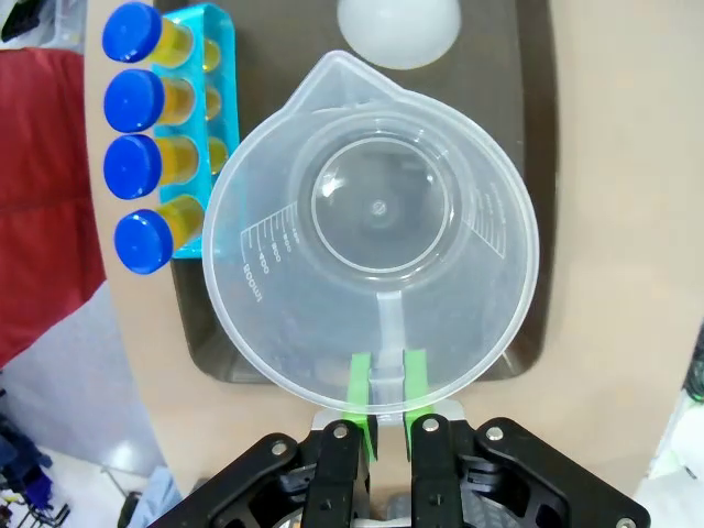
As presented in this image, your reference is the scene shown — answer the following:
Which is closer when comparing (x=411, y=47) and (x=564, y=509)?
(x=564, y=509)

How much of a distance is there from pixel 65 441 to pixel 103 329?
1.013m

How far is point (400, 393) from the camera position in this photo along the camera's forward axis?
0.378ft

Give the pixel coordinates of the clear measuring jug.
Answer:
[374, 276]

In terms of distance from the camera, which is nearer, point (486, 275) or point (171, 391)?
point (486, 275)

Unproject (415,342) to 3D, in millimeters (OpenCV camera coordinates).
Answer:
(22, 26, 142)

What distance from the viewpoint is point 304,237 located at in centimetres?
18.6

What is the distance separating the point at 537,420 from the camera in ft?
1.137

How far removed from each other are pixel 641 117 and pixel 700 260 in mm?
158

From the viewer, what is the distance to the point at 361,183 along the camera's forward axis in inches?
7.77

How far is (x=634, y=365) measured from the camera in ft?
1.063

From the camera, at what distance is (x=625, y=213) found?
0.281 metres

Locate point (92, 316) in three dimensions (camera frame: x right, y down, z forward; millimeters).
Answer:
(-1092, 191, 1410)

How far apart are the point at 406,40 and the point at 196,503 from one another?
0.253 meters

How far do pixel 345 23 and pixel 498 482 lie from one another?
25.9 centimetres

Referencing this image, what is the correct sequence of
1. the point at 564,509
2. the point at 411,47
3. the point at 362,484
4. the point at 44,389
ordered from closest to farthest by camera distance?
the point at 564,509 → the point at 362,484 → the point at 411,47 → the point at 44,389

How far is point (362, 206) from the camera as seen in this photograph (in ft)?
0.664

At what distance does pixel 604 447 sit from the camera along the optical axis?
0.357 meters
